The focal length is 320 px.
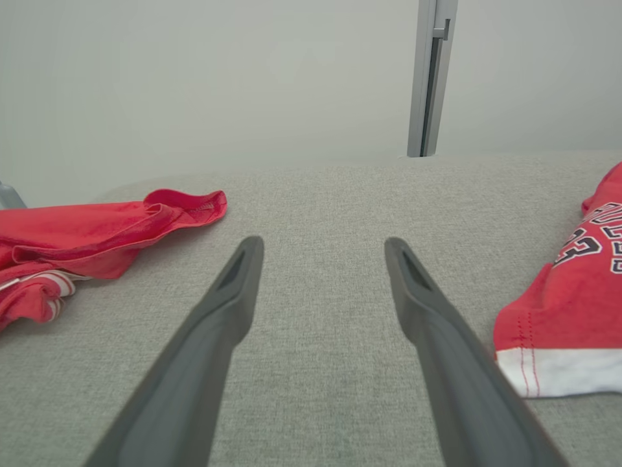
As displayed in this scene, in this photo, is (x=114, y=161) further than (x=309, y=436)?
Yes

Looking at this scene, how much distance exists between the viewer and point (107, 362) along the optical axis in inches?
7.95

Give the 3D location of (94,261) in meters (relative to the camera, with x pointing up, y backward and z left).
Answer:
(-0.020, -0.239, 0.158)

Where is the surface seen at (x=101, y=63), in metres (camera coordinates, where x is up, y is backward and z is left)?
(0.330, -0.614, 0.406)

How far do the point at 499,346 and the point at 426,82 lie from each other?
57.6 cm

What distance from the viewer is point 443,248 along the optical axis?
237mm

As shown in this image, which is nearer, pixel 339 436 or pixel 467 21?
pixel 339 436

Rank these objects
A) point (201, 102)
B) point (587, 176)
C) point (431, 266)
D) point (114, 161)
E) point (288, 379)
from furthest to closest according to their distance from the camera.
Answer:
point (114, 161) → point (201, 102) → point (587, 176) → point (431, 266) → point (288, 379)

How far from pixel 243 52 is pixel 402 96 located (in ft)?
1.035

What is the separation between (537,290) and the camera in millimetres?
176

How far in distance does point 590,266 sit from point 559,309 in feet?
0.113

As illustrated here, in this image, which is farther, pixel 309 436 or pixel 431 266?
pixel 431 266

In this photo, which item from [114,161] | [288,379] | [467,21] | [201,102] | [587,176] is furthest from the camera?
[114,161]

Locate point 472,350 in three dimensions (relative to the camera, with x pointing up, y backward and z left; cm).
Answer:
(-2.5, -6.5, -3.4)

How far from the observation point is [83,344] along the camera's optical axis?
216mm

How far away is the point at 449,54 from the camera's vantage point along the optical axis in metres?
0.560

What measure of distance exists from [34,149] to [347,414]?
3.000ft

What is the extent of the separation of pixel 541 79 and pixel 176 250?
70.6 centimetres

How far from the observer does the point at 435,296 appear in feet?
0.256

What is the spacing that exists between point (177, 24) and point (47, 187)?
1.760 feet

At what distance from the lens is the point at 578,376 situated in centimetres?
14.6

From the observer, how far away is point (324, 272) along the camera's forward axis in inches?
9.19

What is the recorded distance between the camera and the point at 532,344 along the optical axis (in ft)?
0.494
